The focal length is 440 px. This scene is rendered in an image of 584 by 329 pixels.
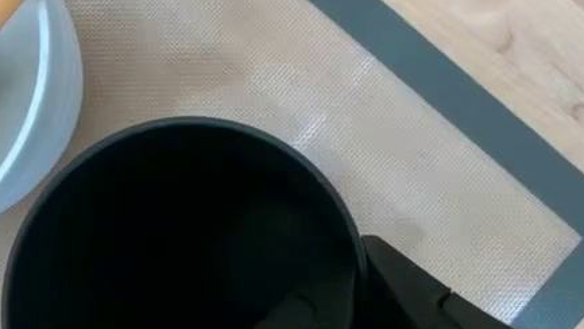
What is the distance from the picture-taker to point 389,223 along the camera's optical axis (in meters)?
0.219

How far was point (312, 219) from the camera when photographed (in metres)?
0.145

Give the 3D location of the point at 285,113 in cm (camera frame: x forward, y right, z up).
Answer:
(22.5, -0.3, 2.6)

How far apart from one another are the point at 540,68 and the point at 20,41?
0.873ft

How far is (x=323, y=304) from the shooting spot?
0.068 m

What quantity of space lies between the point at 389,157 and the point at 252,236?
99 millimetres

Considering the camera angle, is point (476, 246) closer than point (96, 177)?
No

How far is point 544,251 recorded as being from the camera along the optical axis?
8.43 inches

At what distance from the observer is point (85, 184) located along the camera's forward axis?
10.1cm

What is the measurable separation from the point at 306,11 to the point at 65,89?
12.1cm

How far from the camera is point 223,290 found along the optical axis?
15.0 centimetres

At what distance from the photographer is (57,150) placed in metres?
0.186

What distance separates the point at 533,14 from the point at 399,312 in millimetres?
214

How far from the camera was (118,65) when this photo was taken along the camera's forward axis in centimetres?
23.1

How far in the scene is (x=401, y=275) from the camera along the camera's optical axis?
0.260 ft

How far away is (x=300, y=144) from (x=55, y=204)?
14.0 centimetres

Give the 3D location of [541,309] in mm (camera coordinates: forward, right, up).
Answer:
(212, 126, -73)

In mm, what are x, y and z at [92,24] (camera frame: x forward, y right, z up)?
(233, -103, 72)

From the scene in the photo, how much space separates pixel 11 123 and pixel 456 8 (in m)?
0.236

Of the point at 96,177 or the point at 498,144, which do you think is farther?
the point at 498,144
